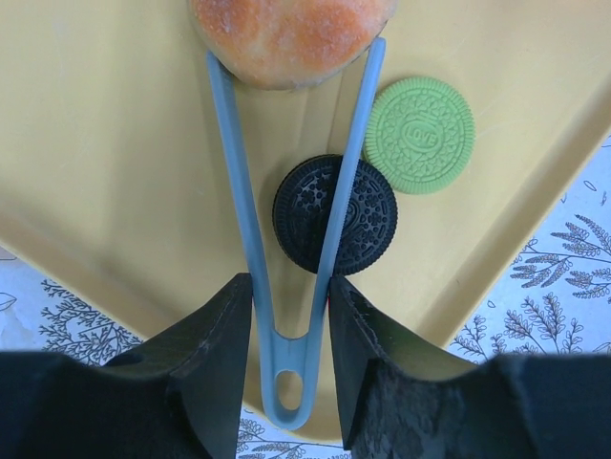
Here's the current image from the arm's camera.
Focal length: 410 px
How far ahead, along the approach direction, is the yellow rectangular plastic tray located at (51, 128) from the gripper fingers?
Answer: 42 millimetres.
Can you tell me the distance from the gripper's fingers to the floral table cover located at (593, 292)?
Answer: 142 millimetres.
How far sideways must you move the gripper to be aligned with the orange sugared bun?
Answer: Left by 2 millimetres.
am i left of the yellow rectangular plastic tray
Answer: No.
